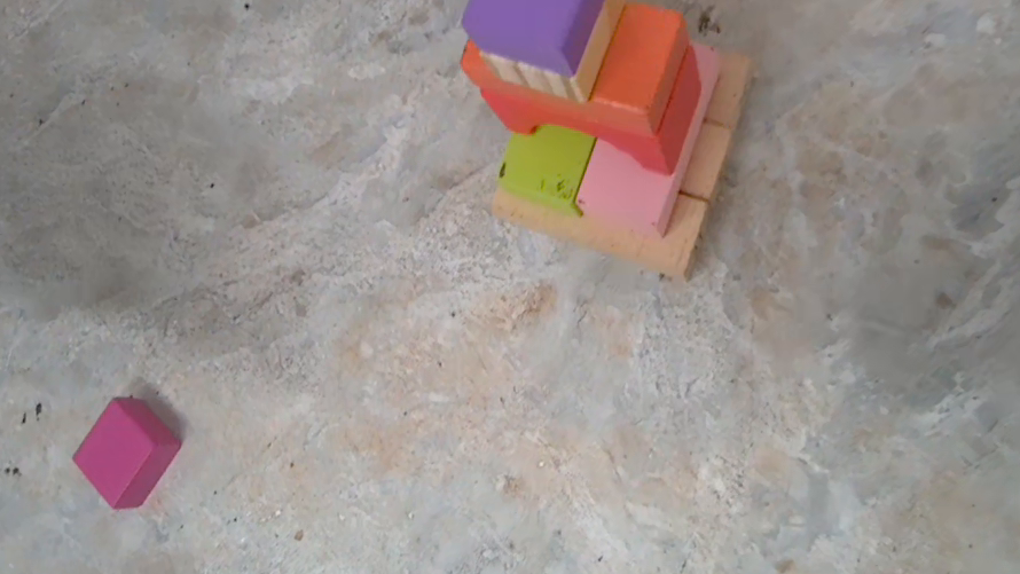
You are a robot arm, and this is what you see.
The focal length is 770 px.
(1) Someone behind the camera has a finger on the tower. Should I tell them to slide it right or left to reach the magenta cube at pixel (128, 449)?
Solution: Left.
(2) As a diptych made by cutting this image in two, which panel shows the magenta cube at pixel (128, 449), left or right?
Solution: Left.
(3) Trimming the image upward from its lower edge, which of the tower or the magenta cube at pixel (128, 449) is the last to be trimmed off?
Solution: The tower.
